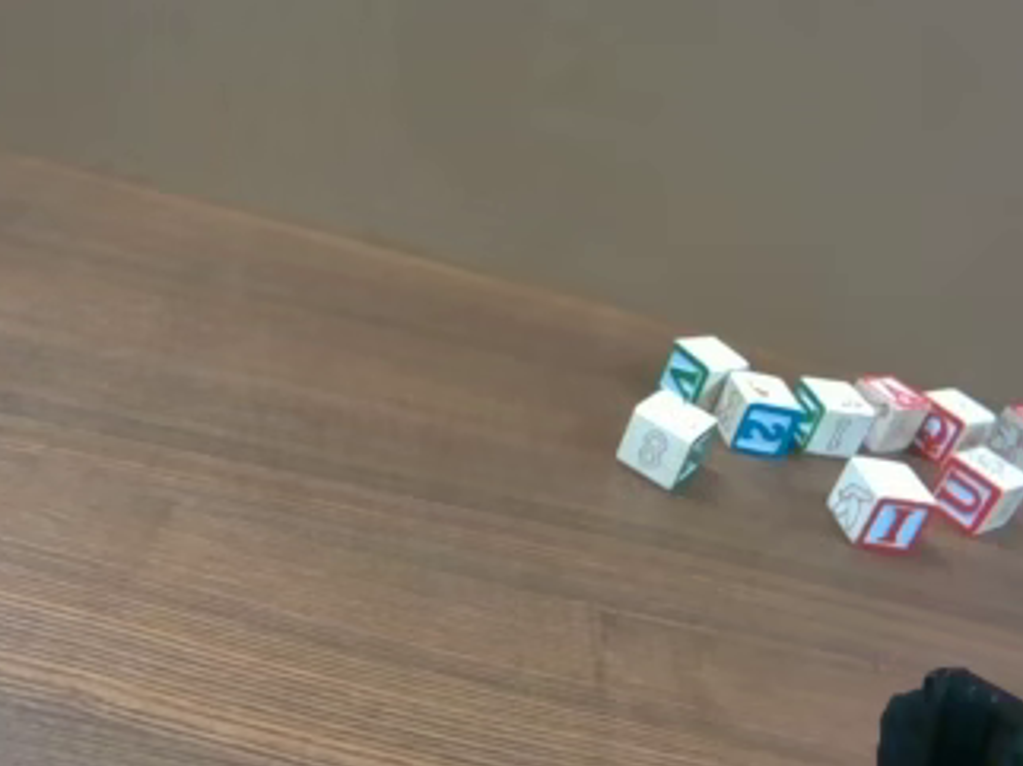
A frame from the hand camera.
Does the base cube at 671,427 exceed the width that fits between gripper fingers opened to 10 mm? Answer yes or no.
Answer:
Yes.
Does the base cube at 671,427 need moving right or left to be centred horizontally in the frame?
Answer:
left
